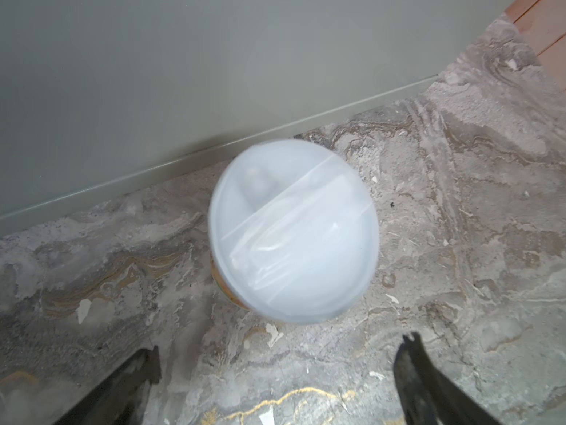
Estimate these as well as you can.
1. the depth at the point at (215, 310)? Roughly is fine. Reply in plain English.
The point at (215, 310) has a depth from the camera of 16 cm.
2. the depth at the point at (326, 58)? Roughly is fine. Reply in plain English.
The point at (326, 58) has a depth from the camera of 15 cm.
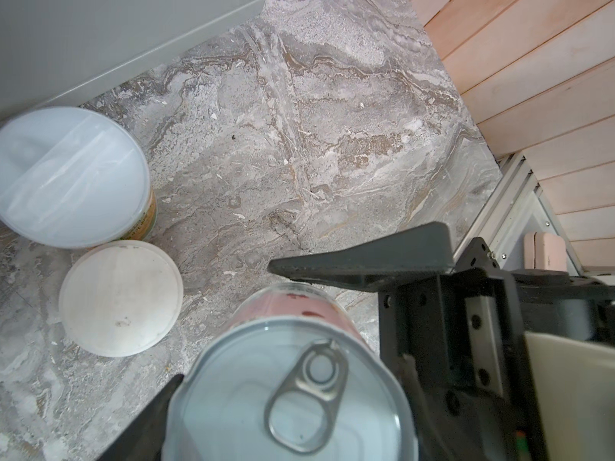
3. the depth at the point at (539, 184)? Roughly is fine. Reply in plain English.
The point at (539, 184) has a depth from the camera of 54 cm.
4. the depth at the point at (255, 32)? Roughly is fine. Reply in plain English.
The point at (255, 32) has a depth from the camera of 30 cm.
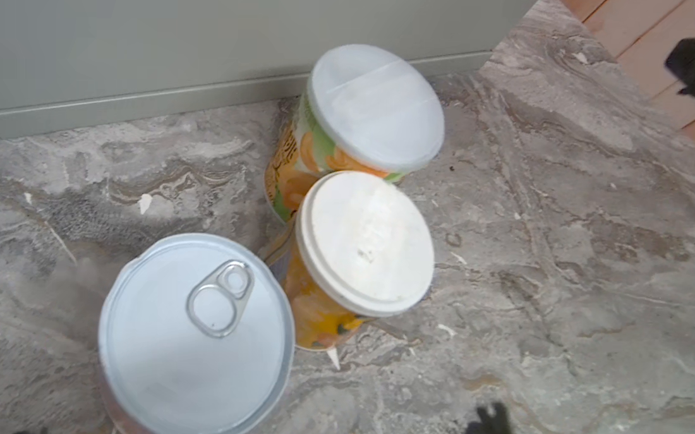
5. the depth at the point at (568, 294)? Roughly is fine. Reply in plain English.
The point at (568, 294) has a depth from the camera of 36 cm.
6. the depth at the point at (42, 236)? Roughly is fine. Reply in plain English.
The point at (42, 236) has a depth from the camera of 19 cm.
